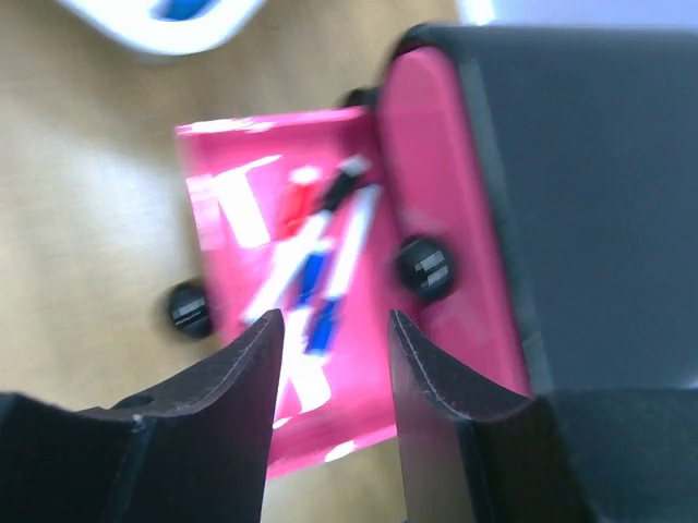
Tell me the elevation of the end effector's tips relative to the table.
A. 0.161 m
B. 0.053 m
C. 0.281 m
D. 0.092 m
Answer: A. 0.161 m
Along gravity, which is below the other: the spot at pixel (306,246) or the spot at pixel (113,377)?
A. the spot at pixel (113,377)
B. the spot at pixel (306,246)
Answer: A. the spot at pixel (113,377)
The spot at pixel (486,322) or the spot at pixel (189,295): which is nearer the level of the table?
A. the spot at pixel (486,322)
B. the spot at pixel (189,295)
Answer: B. the spot at pixel (189,295)
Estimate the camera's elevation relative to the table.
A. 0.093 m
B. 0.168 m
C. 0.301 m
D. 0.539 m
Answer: C. 0.301 m
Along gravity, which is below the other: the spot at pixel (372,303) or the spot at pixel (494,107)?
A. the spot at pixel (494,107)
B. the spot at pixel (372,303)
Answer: B. the spot at pixel (372,303)
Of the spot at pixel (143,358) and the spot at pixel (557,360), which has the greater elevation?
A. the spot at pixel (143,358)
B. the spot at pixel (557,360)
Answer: B. the spot at pixel (557,360)
